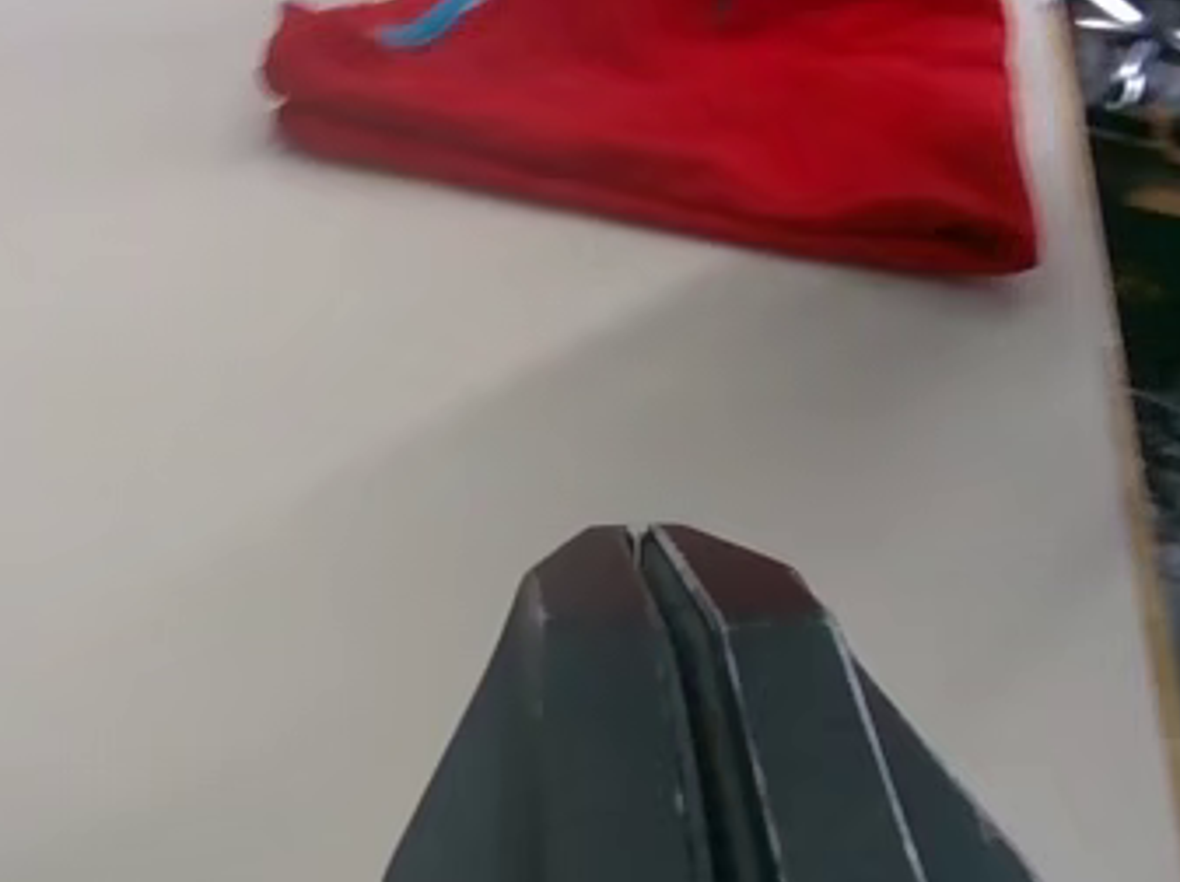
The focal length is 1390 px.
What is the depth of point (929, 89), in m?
0.421
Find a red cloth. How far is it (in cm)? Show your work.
Position in the image: (754, 57)
Edge pixels: (271, 50), (1003, 50)
Apparent span = 1003 - 271 = 732 px
True span ≈ 23.5 cm
Depth = focal length * true span / apparent span = 1390 * 23.5 / 732 = 44.6 cm
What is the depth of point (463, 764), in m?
0.074
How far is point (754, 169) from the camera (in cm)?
38.6
